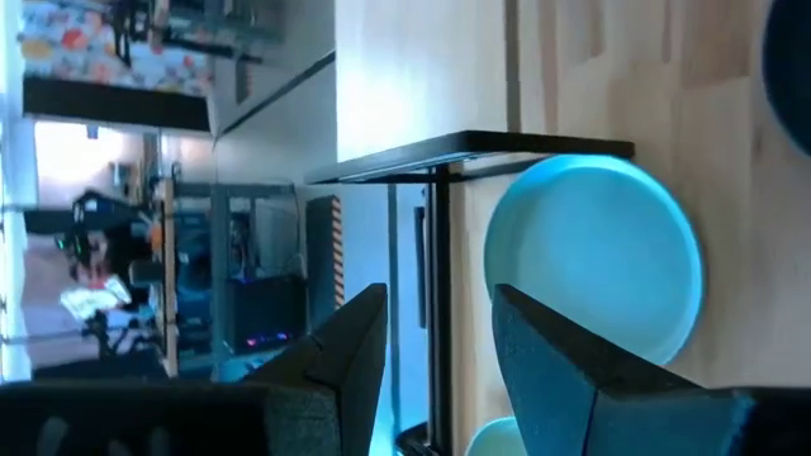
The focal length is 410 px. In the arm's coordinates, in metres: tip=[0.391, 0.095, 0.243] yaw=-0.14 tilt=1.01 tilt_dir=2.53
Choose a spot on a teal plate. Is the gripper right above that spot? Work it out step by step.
Teal plate: at (592, 242)
Spot straight below the gripper: (757, 271)
Offset right in the picture ~ -0.107 m
Offset up in the picture ~ 0.020 m
Picture right, in the arm's axes = (cos(yaw), sin(yaw)) = (cos(-0.14), sin(-0.14)) = (0.990, -0.140)
Picture up, in the arm's axes = (-sin(yaw), cos(yaw)) = (0.140, 0.990)
Move = offset right * picture right + offset up * picture up = -0.107 * (0.990, -0.140) + 0.020 * (0.140, 0.990) = (-0.103, 0.035) m
New position = tip + move = (0.391, 0.095) + (-0.103, 0.035) = (0.288, 0.130) m
Length of the move = sqrt((-0.103)**2 + 0.035**2) = 0.109 m
Lined up (within 0.02 m)? 0.109 >= 0.02, so no
